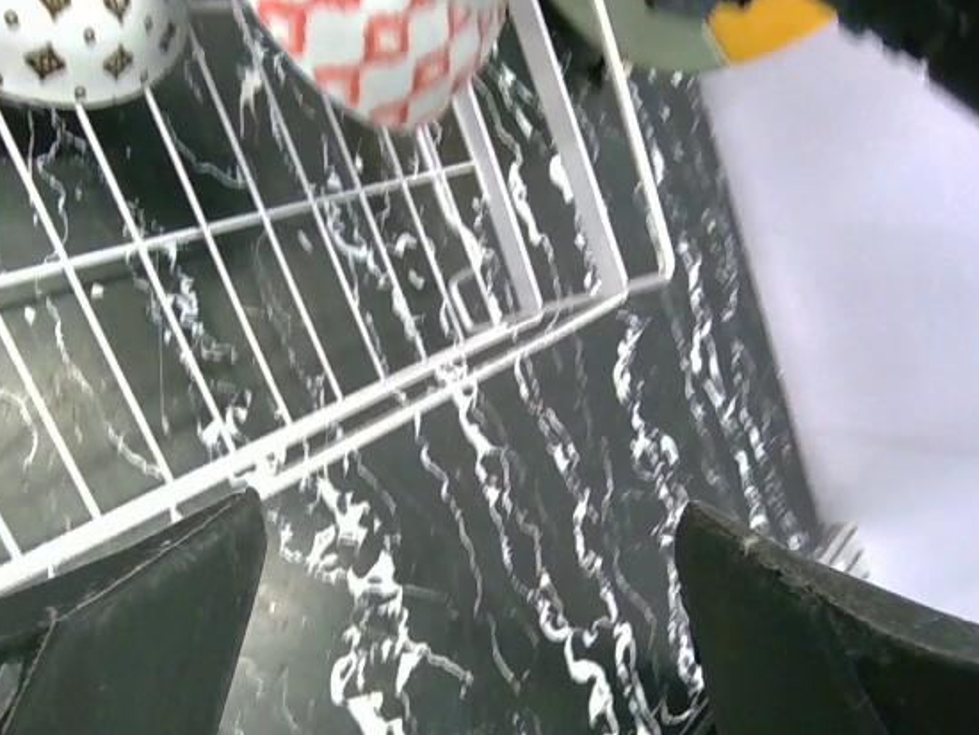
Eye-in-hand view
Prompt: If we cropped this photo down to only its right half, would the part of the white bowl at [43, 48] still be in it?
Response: no

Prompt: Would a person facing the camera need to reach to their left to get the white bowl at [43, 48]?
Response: no

